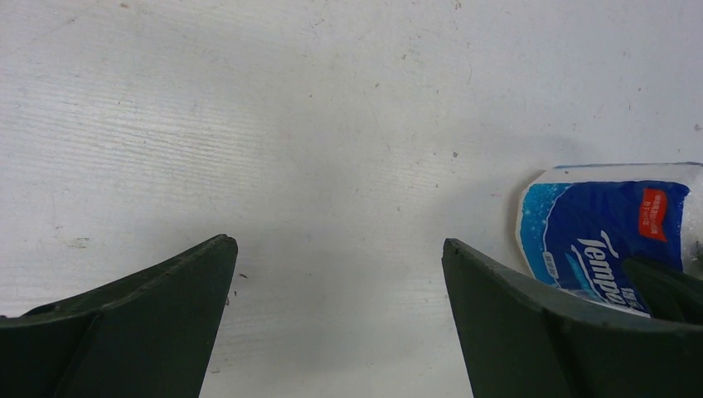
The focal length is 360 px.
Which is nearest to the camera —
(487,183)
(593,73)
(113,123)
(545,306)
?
(545,306)

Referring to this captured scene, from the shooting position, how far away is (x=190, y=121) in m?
0.209

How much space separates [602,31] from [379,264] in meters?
0.350

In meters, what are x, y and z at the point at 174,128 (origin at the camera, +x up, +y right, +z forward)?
(0.043, -0.101, 0.206)

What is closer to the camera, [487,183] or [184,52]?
[184,52]

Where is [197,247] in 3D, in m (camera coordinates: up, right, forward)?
(-0.016, -0.054, 0.128)

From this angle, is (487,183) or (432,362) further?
(487,183)

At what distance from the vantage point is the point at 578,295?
0.269m

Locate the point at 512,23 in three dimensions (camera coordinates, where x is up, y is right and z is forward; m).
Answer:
(0.161, 0.146, 0.318)

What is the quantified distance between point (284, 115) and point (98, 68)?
103mm

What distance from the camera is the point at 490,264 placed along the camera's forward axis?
107 mm

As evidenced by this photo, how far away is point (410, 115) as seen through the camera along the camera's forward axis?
273 millimetres

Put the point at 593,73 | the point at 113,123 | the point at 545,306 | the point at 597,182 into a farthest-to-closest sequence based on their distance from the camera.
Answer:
the point at 593,73 > the point at 597,182 > the point at 113,123 > the point at 545,306

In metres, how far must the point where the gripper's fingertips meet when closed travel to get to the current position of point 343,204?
0.102

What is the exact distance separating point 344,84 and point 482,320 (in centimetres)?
19.3

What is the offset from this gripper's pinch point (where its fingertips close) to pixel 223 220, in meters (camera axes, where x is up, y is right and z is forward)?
(0.007, -0.071, 0.068)

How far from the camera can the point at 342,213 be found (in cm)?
25.0

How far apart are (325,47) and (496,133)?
164 mm

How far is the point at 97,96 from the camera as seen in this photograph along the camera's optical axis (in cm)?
19.0

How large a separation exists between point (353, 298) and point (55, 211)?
181 millimetres

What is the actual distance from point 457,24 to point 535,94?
10.3cm

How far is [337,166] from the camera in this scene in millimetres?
248

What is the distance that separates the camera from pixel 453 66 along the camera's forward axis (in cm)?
29.0

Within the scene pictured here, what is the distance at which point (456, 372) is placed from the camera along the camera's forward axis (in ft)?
0.961

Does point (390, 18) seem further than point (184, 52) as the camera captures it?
Yes

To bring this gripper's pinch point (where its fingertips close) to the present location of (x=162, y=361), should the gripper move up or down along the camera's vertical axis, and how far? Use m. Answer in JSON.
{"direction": "down", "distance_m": 0.024}

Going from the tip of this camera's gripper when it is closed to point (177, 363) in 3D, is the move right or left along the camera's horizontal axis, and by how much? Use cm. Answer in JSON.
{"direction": "left", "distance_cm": 4.4}
